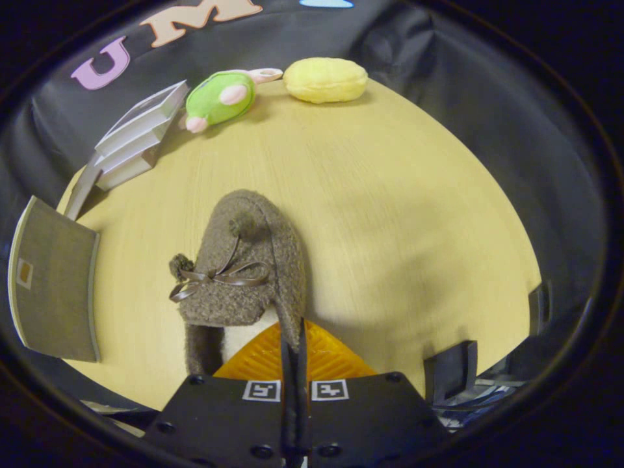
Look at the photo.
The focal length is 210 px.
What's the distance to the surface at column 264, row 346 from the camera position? Roughly 10.5 cm
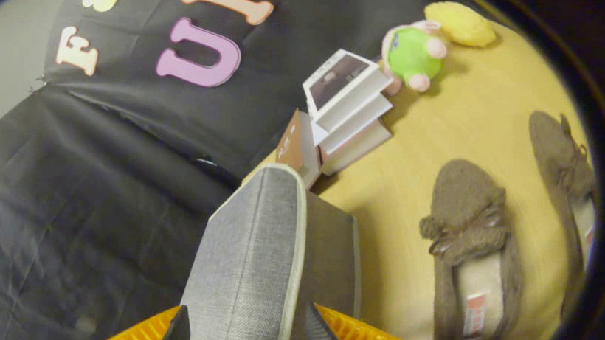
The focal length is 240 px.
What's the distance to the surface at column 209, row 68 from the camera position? Roughly 80.0 cm
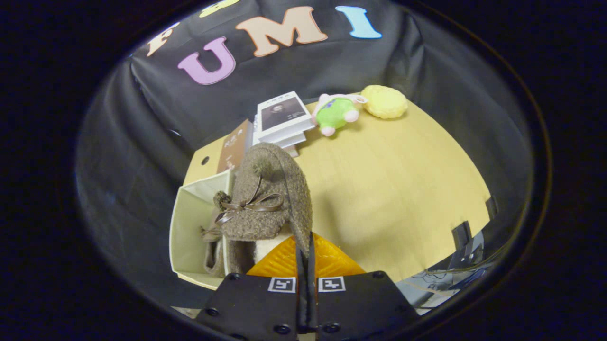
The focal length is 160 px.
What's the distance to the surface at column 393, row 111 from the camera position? Roughly 42.5 cm
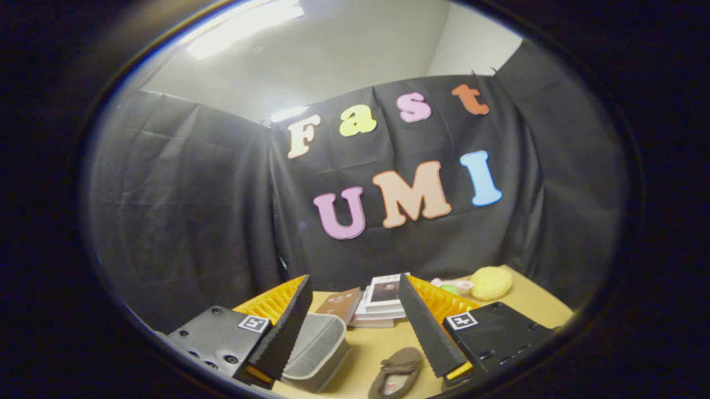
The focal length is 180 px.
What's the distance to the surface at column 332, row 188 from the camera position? Roughly 106.3 cm
